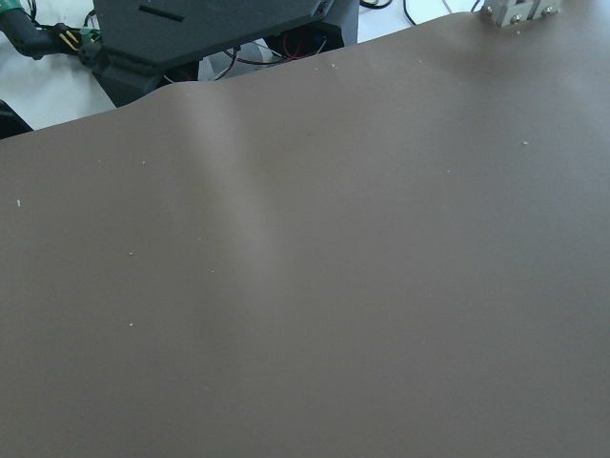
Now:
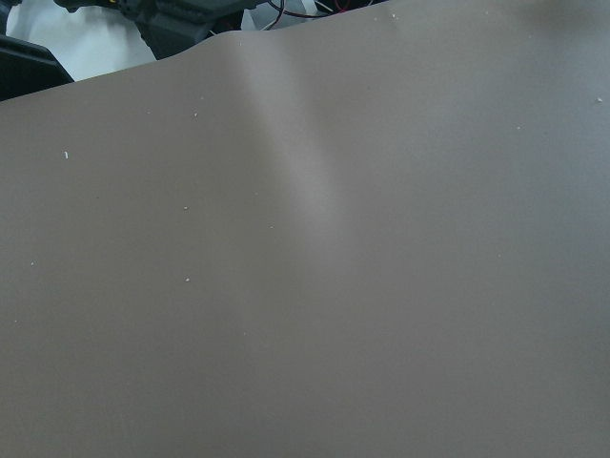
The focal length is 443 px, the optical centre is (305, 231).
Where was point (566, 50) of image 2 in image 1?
[494, 95]
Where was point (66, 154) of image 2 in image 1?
[18, 202]
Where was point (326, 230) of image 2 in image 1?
[263, 273]
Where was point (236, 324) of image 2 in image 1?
[175, 368]
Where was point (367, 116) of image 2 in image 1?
[306, 162]
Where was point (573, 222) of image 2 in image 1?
[497, 262]
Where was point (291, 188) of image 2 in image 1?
[231, 233]
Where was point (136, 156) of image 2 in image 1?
[86, 204]
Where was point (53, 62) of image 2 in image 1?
[9, 113]
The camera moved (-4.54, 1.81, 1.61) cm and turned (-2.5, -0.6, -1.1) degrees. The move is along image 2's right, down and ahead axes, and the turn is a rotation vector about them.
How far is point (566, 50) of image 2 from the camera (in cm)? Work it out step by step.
In image 1: (494, 95)
Lens distortion: small
Without the rotation = (494, 95) rotated by (2.5, 0.6, 1.1) degrees = (505, 77)
Disparity in x = 505 - 566 = -61 px
Pixels from centre = 505 - 305 = 200 px
Depth = (focal length × move right - pixels from centre × move ahead) / disparity = (443 × (-4.54) - 200 × 1.61) / (-61) = (-2011.22 - 322) / (-61) = -2333.22 / (-61) = 38.2 cm
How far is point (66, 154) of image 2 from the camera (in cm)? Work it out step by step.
In image 1: (18, 202)
Lens distortion: small
Without the rotation = (18, 202) rotated by (2.5, 0.6, 1.1) degrees = (24, 177)
Disparity in x = 24 - 66 = -42 px
Pixels from centre = 24 - 305 = -281 px
Depth = (focal length × move right - pixels from centre × move ahead) / disparity = (443 × (-4.54) - (-281) × 1.61) / (-42) = (-2011.22 - (-452.41)) / (-42) = -1558.81 / (-42) = 37.1 cm
